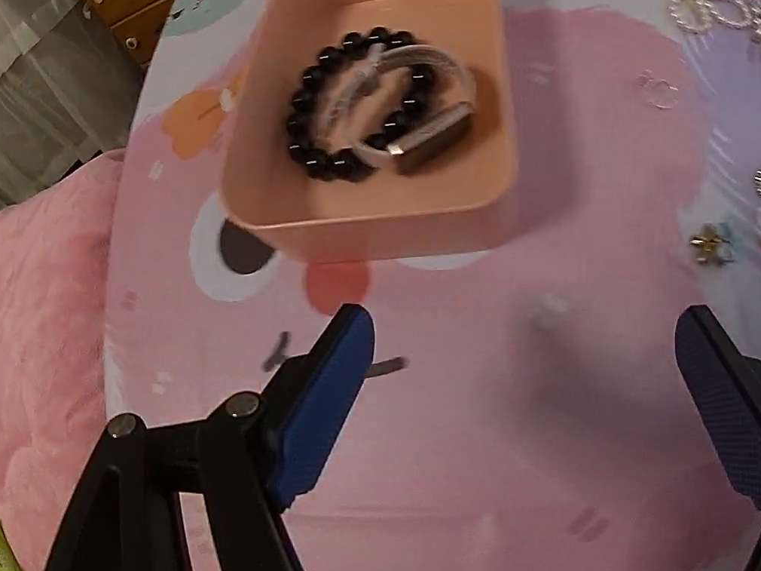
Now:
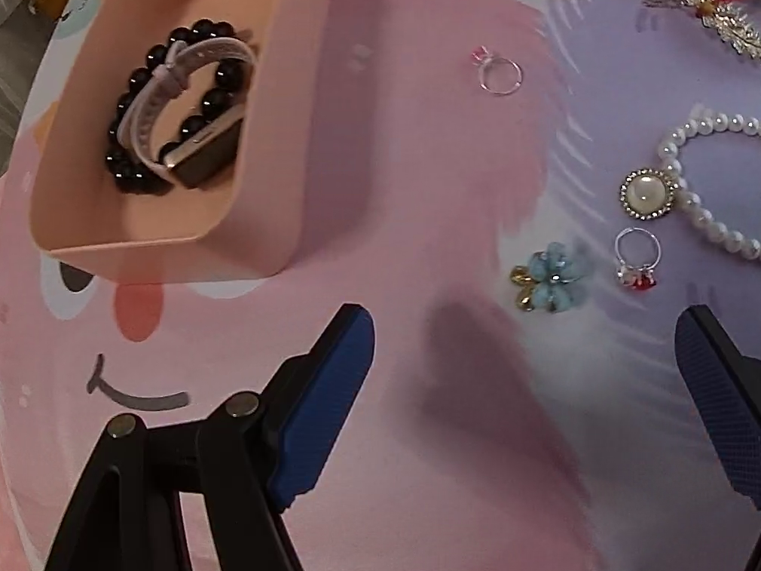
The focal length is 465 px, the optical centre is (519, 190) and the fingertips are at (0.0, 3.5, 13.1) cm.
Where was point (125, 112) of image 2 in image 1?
[316, 104]
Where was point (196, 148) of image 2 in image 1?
[426, 137]
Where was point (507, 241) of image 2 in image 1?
[684, 215]
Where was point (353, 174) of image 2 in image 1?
[557, 166]
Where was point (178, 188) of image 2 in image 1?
[384, 175]
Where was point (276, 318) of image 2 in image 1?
[501, 284]
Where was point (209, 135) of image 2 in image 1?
[438, 126]
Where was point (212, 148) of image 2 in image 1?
[436, 139]
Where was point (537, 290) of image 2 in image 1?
[709, 250]
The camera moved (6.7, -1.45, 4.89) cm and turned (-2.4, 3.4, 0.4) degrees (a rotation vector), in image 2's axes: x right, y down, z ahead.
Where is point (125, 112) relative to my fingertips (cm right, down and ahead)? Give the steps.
Same point in image 1: (316, 104)
Lens distortion: too large to triangulate
Depth ≈ 16.5 cm
Right of the camera ≈ -19.4 cm
Down from the camera ≈ -3.9 cm
Offset = (right, down, depth) − fingertips = (-19.4, -3.9, 16.5) − (0.0, 3.5, 13.1) = (-19.4, -7.4, 3.4) cm
Between the fingers? no
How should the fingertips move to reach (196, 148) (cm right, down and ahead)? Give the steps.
Same point in image 1: (426, 137)
Lens distortion: too large to triangulate
Depth ≈ 14.0 cm
Right of the camera ≈ -11.8 cm
Down from the camera ≈ -1.5 cm
Offset = (right, down, depth) − fingertips = (-11.8, -1.5, 14.0) − (0.0, 3.5, 13.1) = (-11.8, -5.0, 0.9) cm
Between the fingers? no
